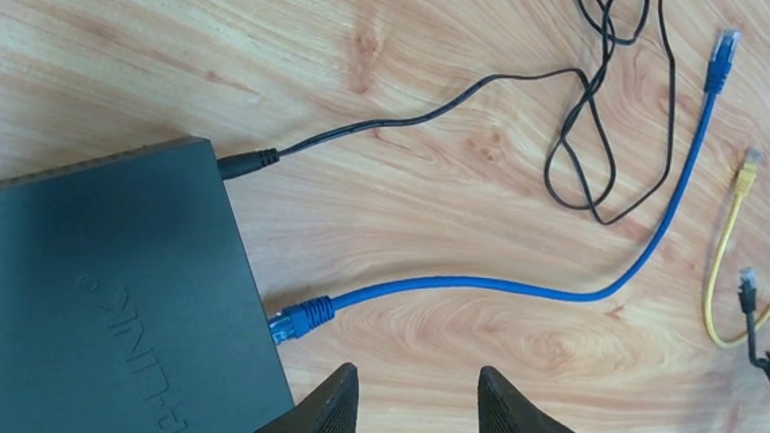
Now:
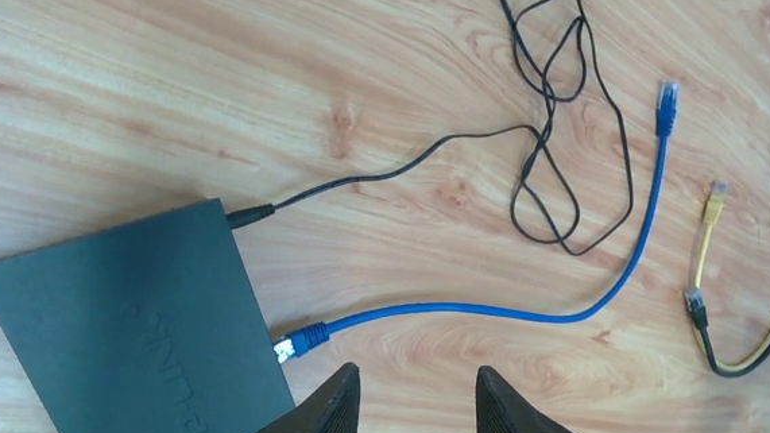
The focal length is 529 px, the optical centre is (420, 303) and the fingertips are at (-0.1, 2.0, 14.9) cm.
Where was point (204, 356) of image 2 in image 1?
[184, 341]
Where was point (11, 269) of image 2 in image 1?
out of view
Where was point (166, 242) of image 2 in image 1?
[137, 194]
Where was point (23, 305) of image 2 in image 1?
out of view
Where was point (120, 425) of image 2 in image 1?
[76, 425]
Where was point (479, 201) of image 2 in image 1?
[512, 157]
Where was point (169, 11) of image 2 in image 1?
out of view
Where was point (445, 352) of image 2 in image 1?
[457, 328]
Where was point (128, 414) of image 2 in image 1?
[86, 412]
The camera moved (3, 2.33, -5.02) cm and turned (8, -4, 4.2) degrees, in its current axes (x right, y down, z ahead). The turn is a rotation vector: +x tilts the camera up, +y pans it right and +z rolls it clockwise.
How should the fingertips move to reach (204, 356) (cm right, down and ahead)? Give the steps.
Same point in image 1: (184, 341)
Lens distortion: small
Corrected for the turn = (184, 341) rotated by (-8, 4, -4.2) degrees = (228, 430)
Shift in y = 430 - 356 = 74 px
Pixels from centre = 430 - 303 = 127 px
Depth = (focal length * move down - pixels from centre * move ahead) / shift = (529 * 2.33 - 127 * (-5.02)) / 74 = (1232.57 - (-637.54)) / 74 = 1870.11 / 74 = 25.3 cm
Right of the camera = (x - centre x) * depth / focal length = (204 - 420) * 25.3 / 529 = -10.3 cm
Down from the camera = (y - centre y) * depth / focal length = (356 - 303) * 25.3 / 529 = 2.5 cm
From the fingertips = (right, down, depth) - fingertips = (-10.3, 2.5, 25.3) - (-0.1, 2.0, 14.9) = (-10.2, 0.5, 10.4) cm
Between the fingers? no
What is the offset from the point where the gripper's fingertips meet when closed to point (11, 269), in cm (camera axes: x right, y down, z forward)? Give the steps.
Same point in image 1: out of view, so can't triangulate
Depth by eye ~ 20.6 cm
Right of the camera ~ -16.2 cm
Down from the camera ~ -1.4 cm
From the fingertips = (right, down, depth) - fingertips = (-16.2, -1.4, 20.6) - (-0.1, 2.0, 14.9) = (-16.1, -3.4, 5.7) cm
Between the fingers? no
